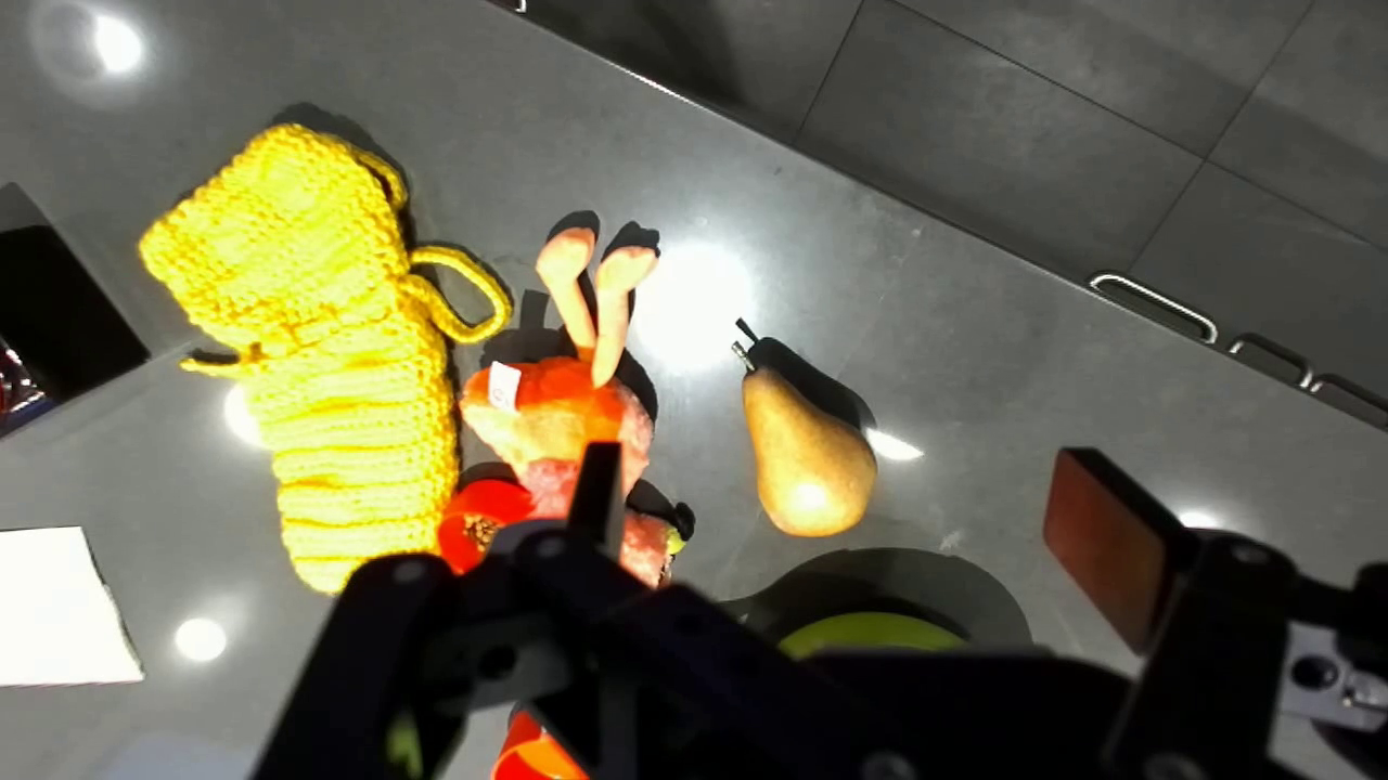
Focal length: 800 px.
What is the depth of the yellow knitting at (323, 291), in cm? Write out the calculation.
Physical size ≈ 22.6 cm
Edges: (246, 149), (442, 508)
Size in pixels = √((442 − 246)² + (508 − 149)²) = 409 px
Depth = focal length × physical size ÷ size in pixels = 800 × 22.6 ÷ 409 = 44.2 cm
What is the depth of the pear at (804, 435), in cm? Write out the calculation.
Physical size ≈ 5.6 cm
Edges: (753, 445), (854, 427)
Size in pixels = √((854 − 753)² + (445 − 427)²) = 103 px
Depth = focal length × physical size ÷ size in pixels = 800 × 5.6 ÷ 103 = 43.5 cm
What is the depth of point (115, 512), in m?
0.530
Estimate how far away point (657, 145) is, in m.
0.425
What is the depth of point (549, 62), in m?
0.413
